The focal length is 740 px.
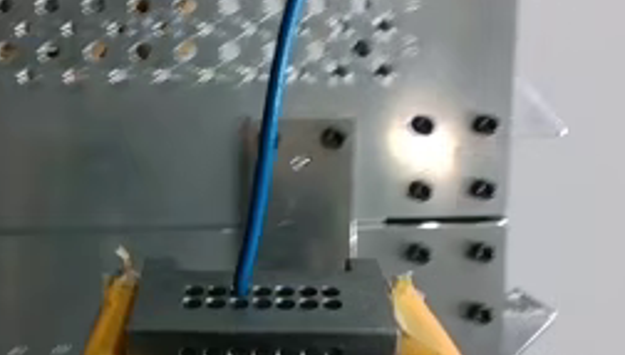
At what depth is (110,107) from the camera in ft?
1.086

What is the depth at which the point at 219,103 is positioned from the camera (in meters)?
0.338

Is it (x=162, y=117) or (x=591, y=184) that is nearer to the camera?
(x=162, y=117)

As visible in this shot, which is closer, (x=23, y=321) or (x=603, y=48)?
(x=23, y=321)

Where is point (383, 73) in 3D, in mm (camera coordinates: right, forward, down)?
(32, 346, -48)

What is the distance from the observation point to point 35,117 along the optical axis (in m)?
0.326

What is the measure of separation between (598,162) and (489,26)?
0.097 m

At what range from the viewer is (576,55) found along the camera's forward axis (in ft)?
1.248

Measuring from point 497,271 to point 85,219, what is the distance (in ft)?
0.641

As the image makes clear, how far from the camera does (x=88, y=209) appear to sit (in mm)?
334

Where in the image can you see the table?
[467, 28]

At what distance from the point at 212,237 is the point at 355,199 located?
69 mm

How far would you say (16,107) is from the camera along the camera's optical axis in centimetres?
32.5

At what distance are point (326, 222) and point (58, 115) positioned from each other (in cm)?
13.1

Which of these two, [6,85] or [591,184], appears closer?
[6,85]

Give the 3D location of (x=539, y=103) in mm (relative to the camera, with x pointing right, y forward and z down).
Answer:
(110, 375, -36)

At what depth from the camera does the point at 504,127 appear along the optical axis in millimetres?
358

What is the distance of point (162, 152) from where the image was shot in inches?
13.24

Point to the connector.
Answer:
(261, 328)
